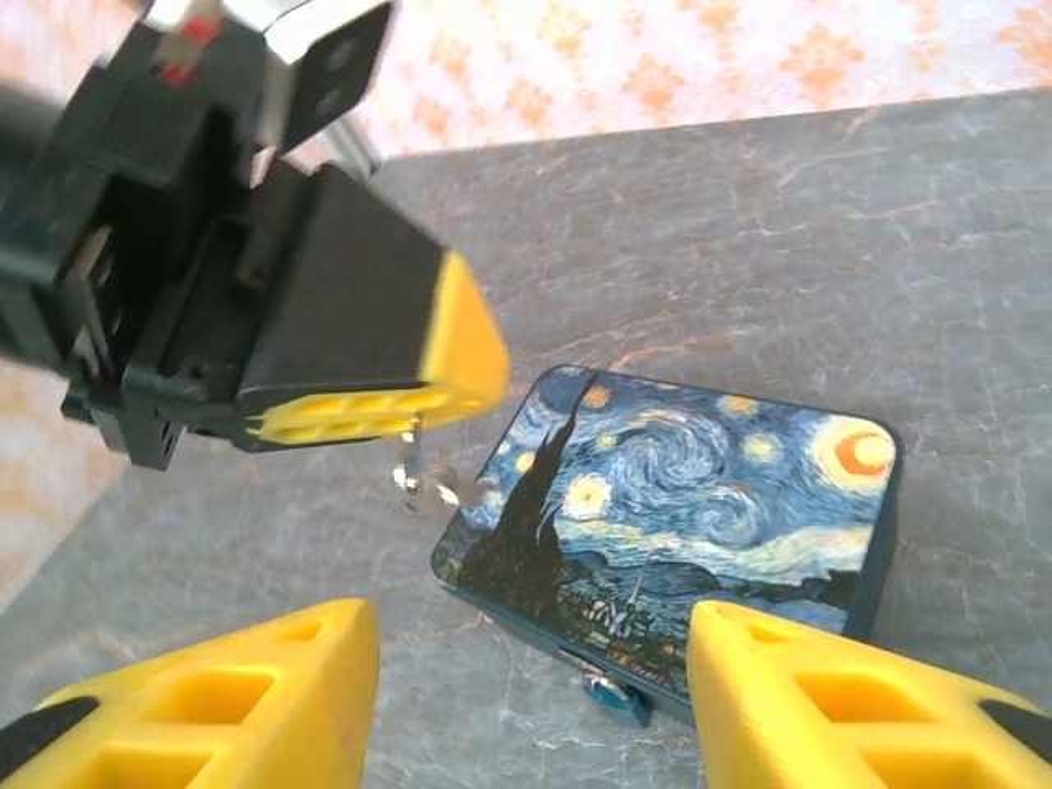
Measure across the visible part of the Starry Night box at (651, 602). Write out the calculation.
Actual size ≈ 15.0 cm
Endpoints: (630, 723), (689, 386)
Size in pixels = sqrt((689 - 630)^2 + (723 - 386)^2) = 342 px
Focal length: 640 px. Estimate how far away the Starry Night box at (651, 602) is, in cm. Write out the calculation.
Distance from the camera = focal length * actual size / size in pixels = 640 * 15.0 / 342 = 28.1 cm
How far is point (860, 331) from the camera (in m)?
0.37
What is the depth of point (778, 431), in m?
0.27
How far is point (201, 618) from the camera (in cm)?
43.8
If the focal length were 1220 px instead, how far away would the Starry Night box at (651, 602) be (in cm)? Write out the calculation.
Distance from the camera = focal length * actual size / size in pixels = 1220 * 15.0 / 342 = 53.5 cm
